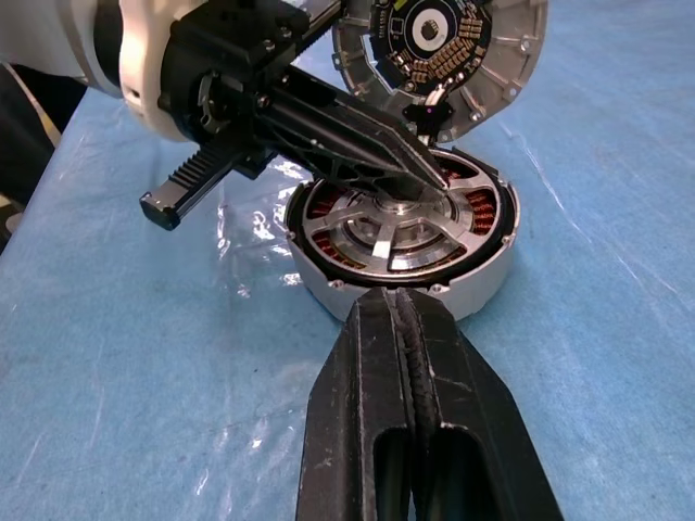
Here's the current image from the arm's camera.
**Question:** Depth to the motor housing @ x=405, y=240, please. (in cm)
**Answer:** 15.8 centimetres

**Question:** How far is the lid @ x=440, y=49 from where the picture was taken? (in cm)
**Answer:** 17.8 centimetres

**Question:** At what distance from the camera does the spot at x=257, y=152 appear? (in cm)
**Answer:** 15.1 centimetres

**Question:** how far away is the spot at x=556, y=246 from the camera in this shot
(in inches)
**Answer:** 7.5 inches

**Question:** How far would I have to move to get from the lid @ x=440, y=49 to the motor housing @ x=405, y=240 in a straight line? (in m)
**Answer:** 0.086 metres

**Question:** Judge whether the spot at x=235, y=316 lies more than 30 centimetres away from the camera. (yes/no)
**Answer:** no

